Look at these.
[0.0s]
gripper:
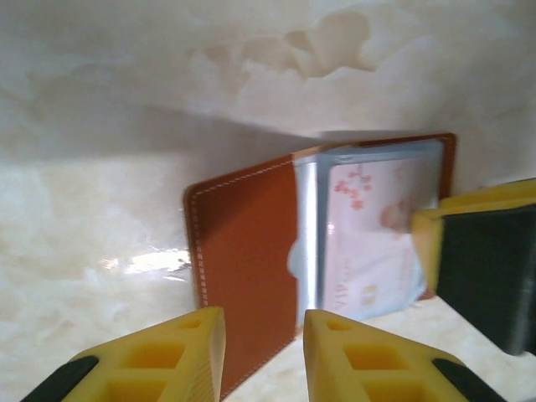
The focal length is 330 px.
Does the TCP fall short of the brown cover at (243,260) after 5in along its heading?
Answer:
No.
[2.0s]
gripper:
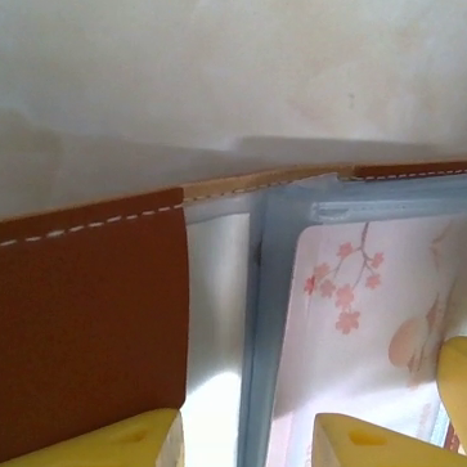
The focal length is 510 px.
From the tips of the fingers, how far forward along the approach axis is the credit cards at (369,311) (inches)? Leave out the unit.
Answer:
0.7
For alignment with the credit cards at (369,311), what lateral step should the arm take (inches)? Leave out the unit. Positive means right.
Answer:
+1.0
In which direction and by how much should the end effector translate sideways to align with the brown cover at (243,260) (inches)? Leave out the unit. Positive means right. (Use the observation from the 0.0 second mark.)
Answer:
-0.4
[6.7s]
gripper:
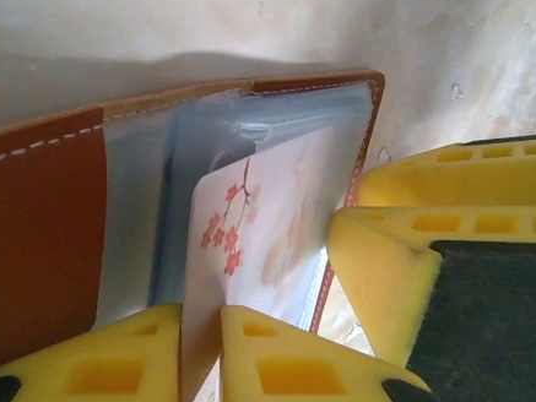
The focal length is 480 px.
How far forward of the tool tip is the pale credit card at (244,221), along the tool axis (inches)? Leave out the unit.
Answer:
0.4
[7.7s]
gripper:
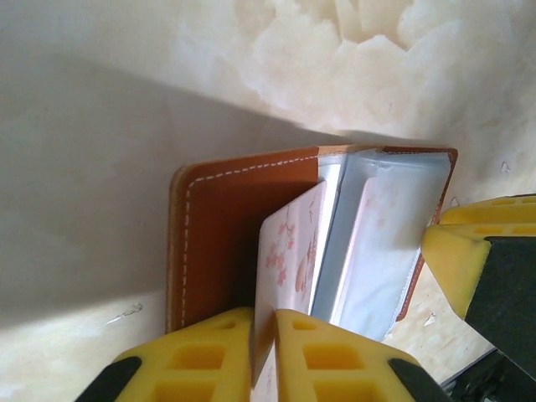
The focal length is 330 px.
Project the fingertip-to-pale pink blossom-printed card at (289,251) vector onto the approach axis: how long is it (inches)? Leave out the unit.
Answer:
0.4
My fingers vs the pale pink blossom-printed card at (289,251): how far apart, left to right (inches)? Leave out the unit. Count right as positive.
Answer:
+0.3
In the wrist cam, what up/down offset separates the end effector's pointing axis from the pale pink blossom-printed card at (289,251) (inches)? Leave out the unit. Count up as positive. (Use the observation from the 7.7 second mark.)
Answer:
+0.7
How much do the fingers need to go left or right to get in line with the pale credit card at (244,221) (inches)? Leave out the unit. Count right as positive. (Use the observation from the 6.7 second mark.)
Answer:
+0.3
